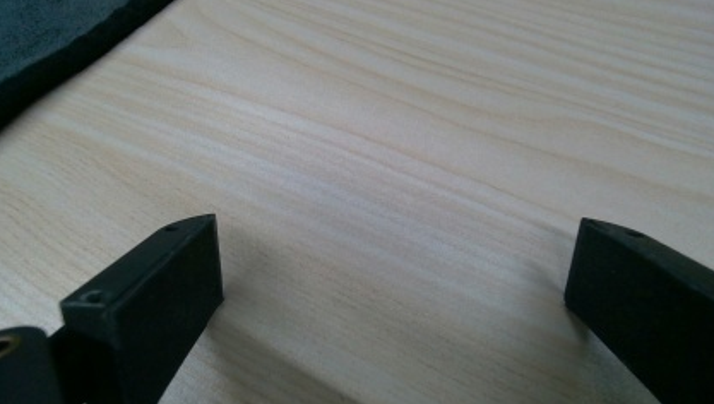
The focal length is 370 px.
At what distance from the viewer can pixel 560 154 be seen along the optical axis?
0.12 m

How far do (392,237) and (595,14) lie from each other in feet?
0.43

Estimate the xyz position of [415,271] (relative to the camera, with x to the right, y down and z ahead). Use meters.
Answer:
(0.016, 0.019, 0.101)

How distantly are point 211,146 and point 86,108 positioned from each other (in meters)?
0.05

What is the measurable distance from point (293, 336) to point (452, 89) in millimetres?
97

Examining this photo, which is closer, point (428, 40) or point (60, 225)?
point (60, 225)

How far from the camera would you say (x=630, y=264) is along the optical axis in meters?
0.07

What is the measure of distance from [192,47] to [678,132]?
6.90 inches

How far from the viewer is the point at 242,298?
0.321 ft

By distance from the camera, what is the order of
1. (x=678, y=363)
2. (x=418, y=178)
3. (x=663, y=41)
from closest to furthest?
(x=678, y=363) < (x=418, y=178) < (x=663, y=41)

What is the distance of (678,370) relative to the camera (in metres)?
0.06

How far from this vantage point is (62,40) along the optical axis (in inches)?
5.41

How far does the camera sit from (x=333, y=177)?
0.12 meters

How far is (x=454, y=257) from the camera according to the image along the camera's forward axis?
0.10m

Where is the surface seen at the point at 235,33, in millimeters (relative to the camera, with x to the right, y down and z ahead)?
(-48, -66, 146)

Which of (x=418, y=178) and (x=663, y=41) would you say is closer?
(x=418, y=178)

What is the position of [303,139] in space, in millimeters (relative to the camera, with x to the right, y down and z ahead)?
(-17, -20, 122)

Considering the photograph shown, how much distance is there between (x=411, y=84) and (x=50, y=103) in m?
0.13

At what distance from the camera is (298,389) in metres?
0.09

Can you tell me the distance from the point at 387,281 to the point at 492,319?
28 millimetres

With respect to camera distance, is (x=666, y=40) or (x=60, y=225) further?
(x=666, y=40)

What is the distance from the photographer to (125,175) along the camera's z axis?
115 millimetres

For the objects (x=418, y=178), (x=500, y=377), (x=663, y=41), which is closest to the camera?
(x=500, y=377)
